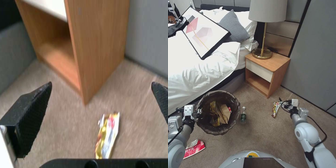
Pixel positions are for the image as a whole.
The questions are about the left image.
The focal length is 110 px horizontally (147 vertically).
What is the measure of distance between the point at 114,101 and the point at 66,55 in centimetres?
29.8

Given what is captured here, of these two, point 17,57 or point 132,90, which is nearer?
point 132,90

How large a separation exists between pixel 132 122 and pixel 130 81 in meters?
0.15

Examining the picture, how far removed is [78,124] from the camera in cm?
42.0

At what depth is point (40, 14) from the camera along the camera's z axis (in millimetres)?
589

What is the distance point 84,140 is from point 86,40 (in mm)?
247

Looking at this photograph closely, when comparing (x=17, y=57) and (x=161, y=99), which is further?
(x=17, y=57)

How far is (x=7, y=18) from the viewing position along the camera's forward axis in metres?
0.54

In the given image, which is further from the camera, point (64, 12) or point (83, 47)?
point (83, 47)

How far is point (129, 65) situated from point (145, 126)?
23.7cm

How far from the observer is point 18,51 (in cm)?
61.6

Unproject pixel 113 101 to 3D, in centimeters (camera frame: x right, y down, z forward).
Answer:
(11.7, 5.2, 44.1)

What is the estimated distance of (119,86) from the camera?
47.6 centimetres

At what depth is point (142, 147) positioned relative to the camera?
0.34 m

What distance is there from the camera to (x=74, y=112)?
1.474ft

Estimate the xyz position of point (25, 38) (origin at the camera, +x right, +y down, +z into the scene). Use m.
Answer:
(-0.313, -0.184, 0.625)

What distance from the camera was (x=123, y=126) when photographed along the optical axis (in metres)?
0.38
